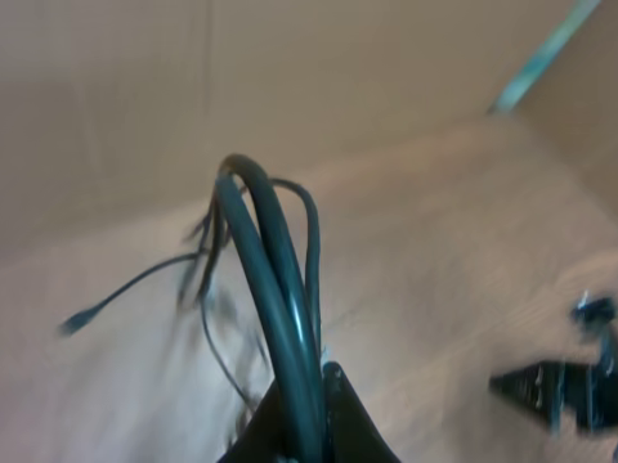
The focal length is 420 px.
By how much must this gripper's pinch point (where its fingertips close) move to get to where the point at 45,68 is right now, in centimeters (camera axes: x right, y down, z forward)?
(-20.2, -15.8, 22.6)

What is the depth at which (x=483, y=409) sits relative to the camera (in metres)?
0.51

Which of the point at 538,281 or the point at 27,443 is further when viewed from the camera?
the point at 538,281

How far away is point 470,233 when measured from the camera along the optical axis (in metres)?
0.64

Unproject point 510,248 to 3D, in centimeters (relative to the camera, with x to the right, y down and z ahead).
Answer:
(31.6, 2.7, 64.6)

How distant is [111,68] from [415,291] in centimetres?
43.8

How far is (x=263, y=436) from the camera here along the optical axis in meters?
0.06

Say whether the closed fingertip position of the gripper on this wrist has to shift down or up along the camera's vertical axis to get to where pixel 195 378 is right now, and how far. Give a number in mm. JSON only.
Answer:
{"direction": "down", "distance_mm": 130}

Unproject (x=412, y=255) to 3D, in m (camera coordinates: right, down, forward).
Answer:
(0.149, 0.034, 0.598)

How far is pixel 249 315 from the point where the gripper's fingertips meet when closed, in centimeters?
42.8

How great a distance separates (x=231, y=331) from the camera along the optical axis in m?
0.50

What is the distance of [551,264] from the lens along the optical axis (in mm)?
650

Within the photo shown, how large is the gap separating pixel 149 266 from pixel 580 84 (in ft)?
2.53

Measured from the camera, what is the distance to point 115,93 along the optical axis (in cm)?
36.8

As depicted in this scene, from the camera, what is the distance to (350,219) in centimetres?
60.4

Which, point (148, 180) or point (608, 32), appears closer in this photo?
point (148, 180)

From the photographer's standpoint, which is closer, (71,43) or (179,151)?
(71,43)

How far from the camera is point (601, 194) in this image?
748mm

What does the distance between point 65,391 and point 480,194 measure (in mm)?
639

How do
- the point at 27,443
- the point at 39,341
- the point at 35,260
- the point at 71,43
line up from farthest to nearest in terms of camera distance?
the point at 35,260 > the point at 39,341 > the point at 27,443 > the point at 71,43

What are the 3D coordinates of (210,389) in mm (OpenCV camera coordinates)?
(-108, 174, 463)

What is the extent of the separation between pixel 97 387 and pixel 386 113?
0.50 meters

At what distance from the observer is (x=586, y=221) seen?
0.72 meters

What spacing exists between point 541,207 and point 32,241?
752 mm

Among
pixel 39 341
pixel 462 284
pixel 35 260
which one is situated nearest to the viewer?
pixel 39 341

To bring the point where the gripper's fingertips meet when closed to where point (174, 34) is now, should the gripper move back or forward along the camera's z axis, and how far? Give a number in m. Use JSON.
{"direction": "forward", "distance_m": 0.251}

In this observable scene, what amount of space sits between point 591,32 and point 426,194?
400 mm
